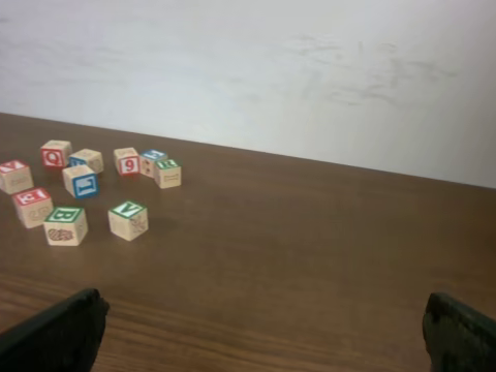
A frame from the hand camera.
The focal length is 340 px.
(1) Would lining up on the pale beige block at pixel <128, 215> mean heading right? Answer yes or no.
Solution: No
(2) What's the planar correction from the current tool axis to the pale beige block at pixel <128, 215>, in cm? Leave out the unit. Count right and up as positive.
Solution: [-14.8, -11.1]
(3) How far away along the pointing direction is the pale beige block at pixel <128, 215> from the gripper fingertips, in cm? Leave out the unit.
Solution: 24.5
